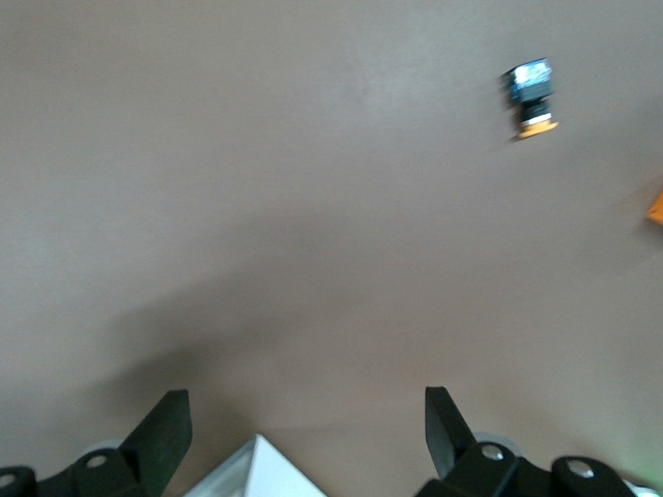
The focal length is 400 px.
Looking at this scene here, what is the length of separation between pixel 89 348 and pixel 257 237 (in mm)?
269

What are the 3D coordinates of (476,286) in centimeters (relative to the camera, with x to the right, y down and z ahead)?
(18.4, 4.7, 51.9)

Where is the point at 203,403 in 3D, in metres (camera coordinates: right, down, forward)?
(-0.178, 0.210, 0.545)

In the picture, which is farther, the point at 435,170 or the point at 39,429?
the point at 39,429

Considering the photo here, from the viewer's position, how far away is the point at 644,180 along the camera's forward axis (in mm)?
494

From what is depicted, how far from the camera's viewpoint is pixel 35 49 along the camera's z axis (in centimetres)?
43.8

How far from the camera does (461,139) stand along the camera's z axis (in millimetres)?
476

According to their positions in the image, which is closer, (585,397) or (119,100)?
(119,100)

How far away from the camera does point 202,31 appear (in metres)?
0.440

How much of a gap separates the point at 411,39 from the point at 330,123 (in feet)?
0.424

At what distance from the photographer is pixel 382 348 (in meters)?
0.535

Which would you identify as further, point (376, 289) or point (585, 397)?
point (585, 397)

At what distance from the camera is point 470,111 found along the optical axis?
18.46 inches

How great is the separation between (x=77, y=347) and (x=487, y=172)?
1.867ft

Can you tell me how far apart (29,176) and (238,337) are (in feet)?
1.032

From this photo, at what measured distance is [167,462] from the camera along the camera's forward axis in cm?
13.0

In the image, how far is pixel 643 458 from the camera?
0.591m

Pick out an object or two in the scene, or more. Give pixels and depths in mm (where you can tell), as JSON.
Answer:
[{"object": "orange cube", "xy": [656, 210]}, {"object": "orange-capped button", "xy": [531, 98], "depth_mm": 443}]
